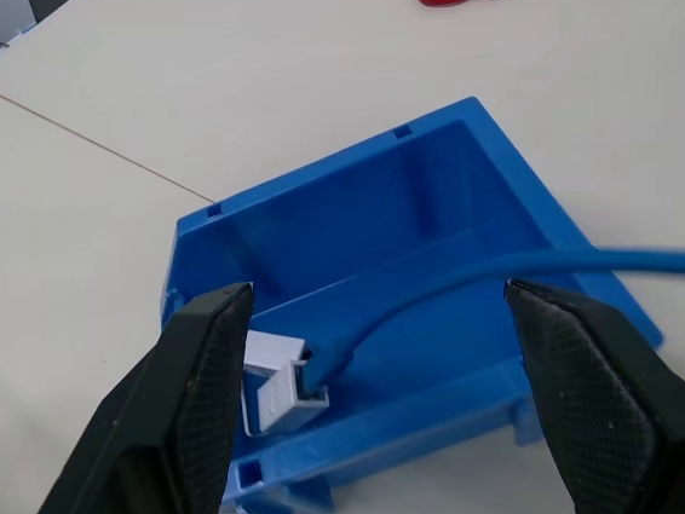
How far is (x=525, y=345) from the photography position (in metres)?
0.096

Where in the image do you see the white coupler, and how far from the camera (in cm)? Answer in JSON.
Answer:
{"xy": [276, 387], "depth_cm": 18.8}

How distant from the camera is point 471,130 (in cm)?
18.8

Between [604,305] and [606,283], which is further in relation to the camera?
[606,283]

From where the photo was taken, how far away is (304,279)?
237 millimetres

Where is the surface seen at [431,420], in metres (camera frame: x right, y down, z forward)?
(0.025, 0.046, 0.136)

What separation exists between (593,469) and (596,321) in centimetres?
2.2

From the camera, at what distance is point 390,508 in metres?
0.182

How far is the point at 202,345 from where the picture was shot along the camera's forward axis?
71 millimetres

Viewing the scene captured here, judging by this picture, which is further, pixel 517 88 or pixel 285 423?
pixel 517 88

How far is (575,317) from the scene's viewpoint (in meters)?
0.076

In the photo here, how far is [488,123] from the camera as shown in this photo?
187 millimetres

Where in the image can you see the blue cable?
(435, 283)

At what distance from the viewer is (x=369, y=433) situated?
0.140 meters

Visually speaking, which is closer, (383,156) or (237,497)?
(237,497)

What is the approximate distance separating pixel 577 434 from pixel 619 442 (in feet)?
0.035

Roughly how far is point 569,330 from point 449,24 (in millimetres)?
360

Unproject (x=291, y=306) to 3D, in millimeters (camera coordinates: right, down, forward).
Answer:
(-26, 25, 243)

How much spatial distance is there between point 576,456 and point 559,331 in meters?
0.019

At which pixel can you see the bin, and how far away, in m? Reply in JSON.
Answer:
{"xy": [531, 212], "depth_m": 0.161}
